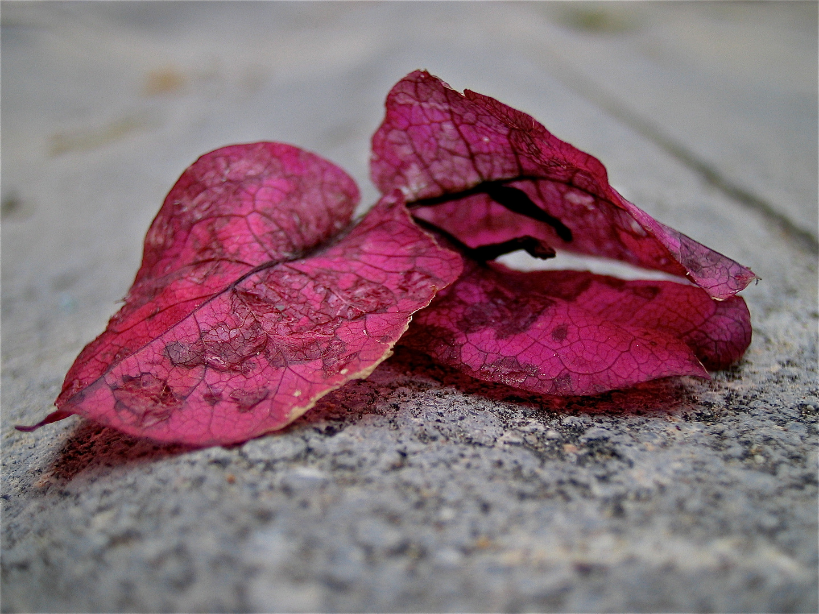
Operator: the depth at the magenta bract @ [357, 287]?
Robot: Depth: 5.8 cm.
